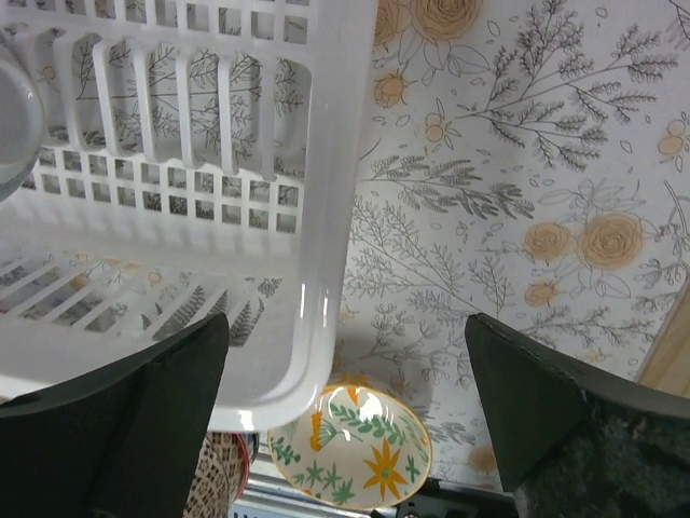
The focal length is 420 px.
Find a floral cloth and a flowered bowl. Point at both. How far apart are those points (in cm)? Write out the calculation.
Floral cloth: pixel (523, 199), depth ~ 27.5 cm
Flowered bowl: pixel (356, 452), depth ~ 35.8 cm
Gap across the image ~ 23.0 cm
Depth gap = 35.8 - 27.5 = 8.3 cm
Total distance = sqrt(gap across the image**2 + depth gap**2) = sqrt(23.0**2 + 8.3**2) = 24.5 cm
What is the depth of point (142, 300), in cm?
35.3
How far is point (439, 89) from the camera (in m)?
0.26
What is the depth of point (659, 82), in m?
0.24
